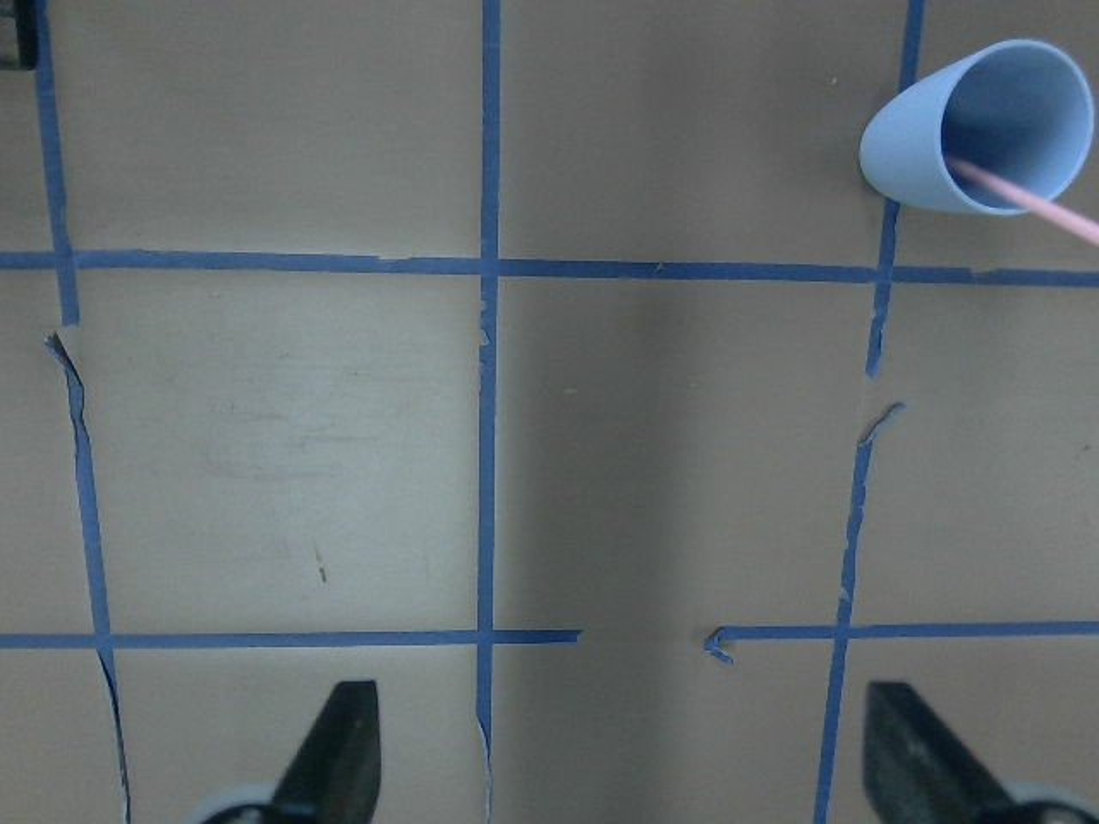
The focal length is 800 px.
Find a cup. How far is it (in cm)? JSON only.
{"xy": [1008, 110], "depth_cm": 41.6}
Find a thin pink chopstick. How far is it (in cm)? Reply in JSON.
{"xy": [1036, 205], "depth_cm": 38.1}
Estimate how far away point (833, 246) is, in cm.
48.0
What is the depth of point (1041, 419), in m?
0.515
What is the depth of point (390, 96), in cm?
44.4
